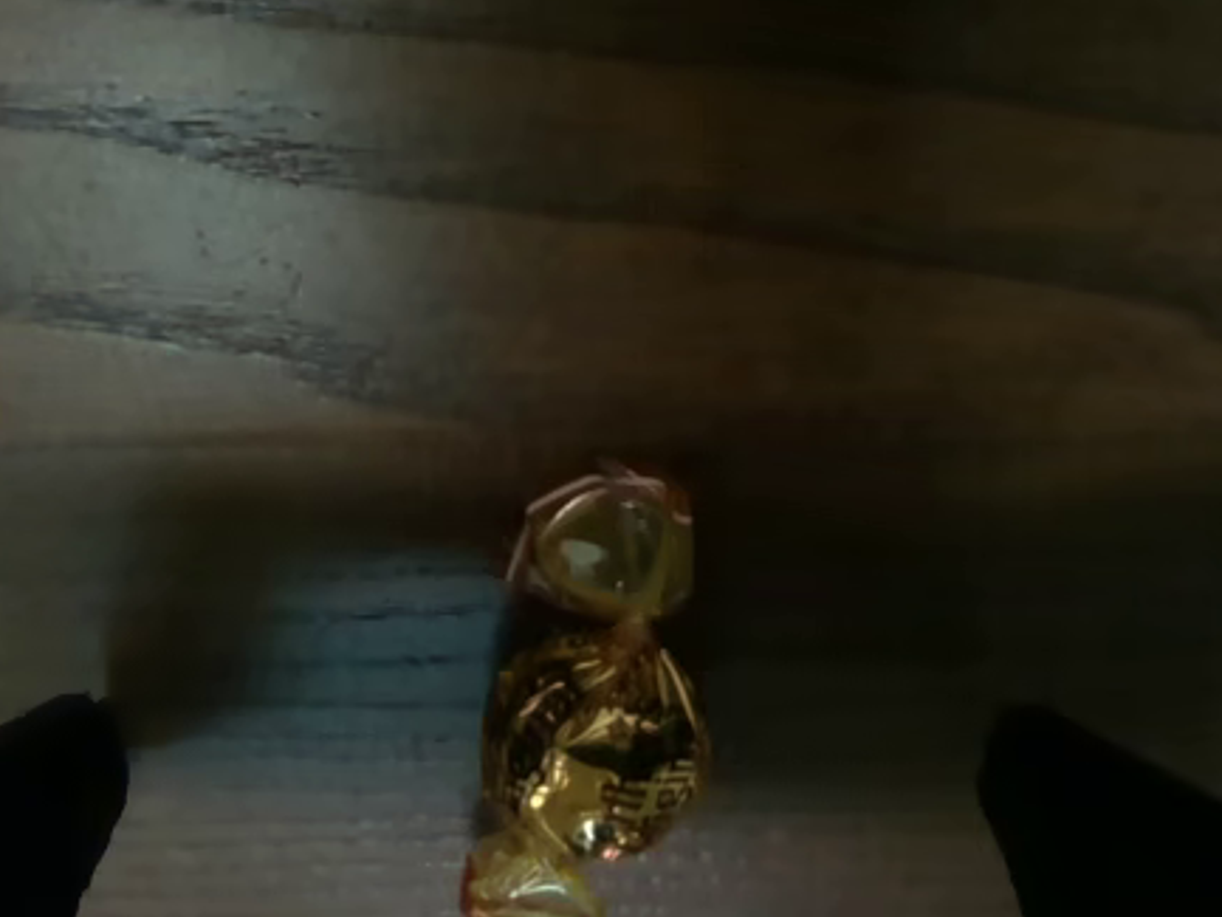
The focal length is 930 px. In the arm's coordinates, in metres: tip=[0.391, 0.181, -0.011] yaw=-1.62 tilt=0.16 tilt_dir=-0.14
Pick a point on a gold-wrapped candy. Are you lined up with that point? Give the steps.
Gold-wrapped candy: at (596, 695)
Spot straight below the gripper: (564, 704)
Gap right in the picture ≈ 0.004 m
Gap up in the picture ≈ 0.008 m
Picture right, in the arm's axes = (cos(yaw), sin(yaw)) = (cos(-1.62), sin(-1.62)) = (-0.049, -0.999)
Picture up, in the arm's axes = (-sin(yaw), cos(yaw)) = (0.999, -0.049)
Move = gap right × picture right + gap up × picture up = 0.004 × (-0.049, -0.999) + 0.008 × (0.999, -0.049) = (0.008, -0.004) m
Goal = tip + move = (0.391, 0.181) + (0.008, -0.004) = (0.399, 0.177) m
Distance to move = √(0.008² + (-0.004)²) = 0.009 m
Lined up (within 0.02 m)? 0.009 < 0.02, so yes
